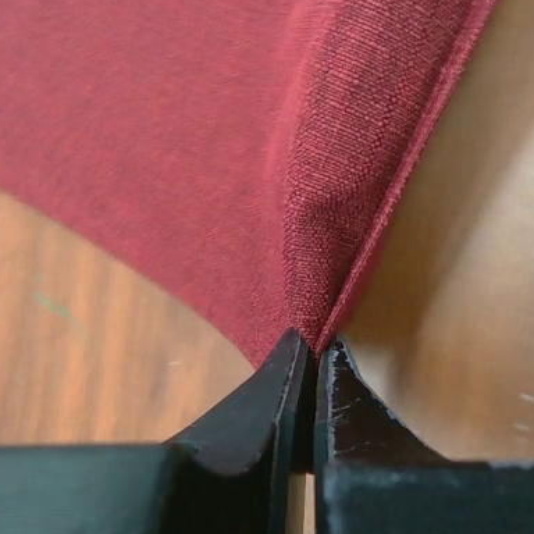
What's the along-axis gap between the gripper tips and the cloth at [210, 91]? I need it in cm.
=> About 10.6 centimetres.
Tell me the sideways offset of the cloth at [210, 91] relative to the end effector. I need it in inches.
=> Left: 1.7 inches.
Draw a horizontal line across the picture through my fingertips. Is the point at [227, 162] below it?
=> No.
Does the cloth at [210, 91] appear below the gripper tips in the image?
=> No.
